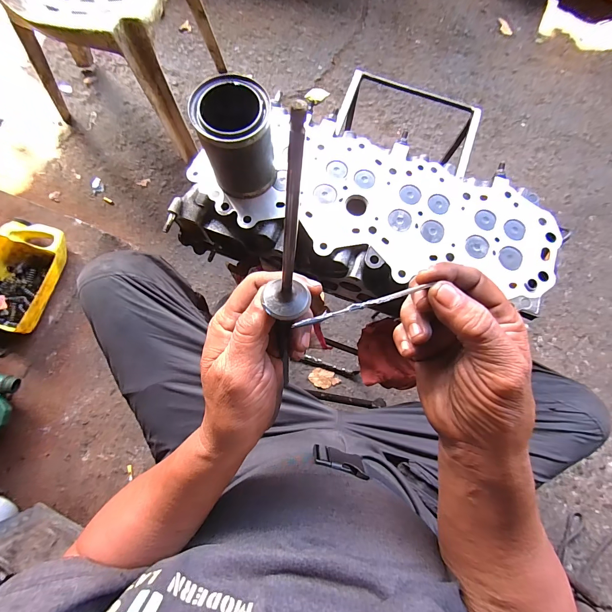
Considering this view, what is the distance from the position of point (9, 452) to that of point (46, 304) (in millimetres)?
384

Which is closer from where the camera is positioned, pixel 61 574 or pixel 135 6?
pixel 61 574

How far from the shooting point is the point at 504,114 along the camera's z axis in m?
1.082

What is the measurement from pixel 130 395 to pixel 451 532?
0.386 m

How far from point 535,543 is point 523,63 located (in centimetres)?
149.3

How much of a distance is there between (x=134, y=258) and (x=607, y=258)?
1.286 m

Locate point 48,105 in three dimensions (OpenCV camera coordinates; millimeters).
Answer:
(-877, -680, 1060)

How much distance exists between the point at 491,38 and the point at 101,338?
1.579 metres

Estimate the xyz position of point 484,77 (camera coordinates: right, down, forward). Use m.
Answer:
(0.640, -0.819, 1.117)

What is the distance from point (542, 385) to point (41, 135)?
1533 mm

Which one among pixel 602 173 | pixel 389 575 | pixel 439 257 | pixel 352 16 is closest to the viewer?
pixel 389 575

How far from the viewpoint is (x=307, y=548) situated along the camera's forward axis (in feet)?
0.786

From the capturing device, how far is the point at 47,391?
847mm

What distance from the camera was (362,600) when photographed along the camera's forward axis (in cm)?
21.8

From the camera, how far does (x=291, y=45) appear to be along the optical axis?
1.136 meters

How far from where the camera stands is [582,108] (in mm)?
1069

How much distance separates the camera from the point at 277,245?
16.16 inches

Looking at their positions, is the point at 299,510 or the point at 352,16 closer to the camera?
the point at 299,510

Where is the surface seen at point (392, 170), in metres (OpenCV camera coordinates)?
(0.119, -0.185, 0.427)

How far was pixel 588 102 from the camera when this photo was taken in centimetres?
106.9

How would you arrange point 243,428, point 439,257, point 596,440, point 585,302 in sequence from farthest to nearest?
point 585,302, point 596,440, point 439,257, point 243,428

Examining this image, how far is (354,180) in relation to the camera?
0.422m
